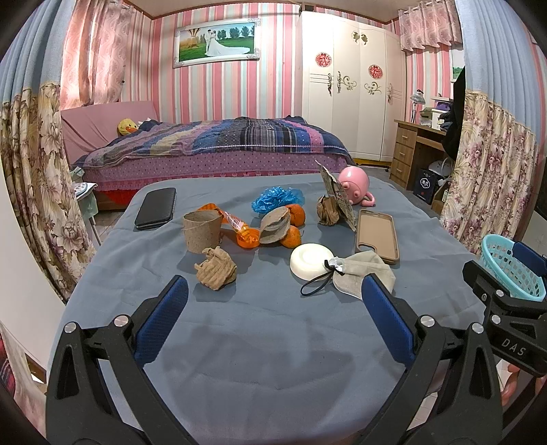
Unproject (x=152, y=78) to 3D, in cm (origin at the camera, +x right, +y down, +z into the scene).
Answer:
(-193.0, -221.6, 241.5)

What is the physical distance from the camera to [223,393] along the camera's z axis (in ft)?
0.439

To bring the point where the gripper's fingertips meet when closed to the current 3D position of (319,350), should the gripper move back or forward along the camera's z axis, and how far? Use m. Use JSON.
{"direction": "forward", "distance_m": 0.046}

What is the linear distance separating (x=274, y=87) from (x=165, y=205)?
9.911ft

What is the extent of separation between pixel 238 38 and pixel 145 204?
3.217 metres

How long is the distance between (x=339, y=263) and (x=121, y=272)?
312mm

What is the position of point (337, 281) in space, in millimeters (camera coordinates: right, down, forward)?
(78, 78, 243)

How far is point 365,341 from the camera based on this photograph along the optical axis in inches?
7.04

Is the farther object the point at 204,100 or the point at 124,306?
the point at 204,100

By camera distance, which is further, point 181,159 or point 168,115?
point 168,115

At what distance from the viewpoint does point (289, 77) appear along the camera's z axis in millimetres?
2659

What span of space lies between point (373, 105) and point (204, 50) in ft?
8.502

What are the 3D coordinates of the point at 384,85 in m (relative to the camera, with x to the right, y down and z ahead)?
(1.528, -1.824, 2.196)

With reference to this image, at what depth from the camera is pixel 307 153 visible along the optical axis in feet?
4.200

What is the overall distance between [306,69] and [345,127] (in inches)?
35.95

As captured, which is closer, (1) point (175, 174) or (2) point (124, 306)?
(2) point (124, 306)

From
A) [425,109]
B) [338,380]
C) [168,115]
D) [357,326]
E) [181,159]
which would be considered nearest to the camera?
[338,380]

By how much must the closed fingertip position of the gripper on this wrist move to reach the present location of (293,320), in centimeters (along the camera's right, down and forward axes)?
(2.2, 7.7, 7.9)

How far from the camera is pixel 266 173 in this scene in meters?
1.326

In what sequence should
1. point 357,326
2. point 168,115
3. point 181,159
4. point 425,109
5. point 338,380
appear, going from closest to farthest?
point 338,380 < point 357,326 < point 181,159 < point 425,109 < point 168,115

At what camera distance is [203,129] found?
165.0cm

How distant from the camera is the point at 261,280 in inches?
10.32

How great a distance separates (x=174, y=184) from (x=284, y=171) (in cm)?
89.3

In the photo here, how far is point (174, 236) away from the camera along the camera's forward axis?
1.099ft

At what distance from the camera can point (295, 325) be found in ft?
0.667

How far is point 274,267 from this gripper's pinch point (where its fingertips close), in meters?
0.156

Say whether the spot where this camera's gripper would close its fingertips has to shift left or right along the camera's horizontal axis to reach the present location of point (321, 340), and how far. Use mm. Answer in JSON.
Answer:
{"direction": "right", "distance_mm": 50}
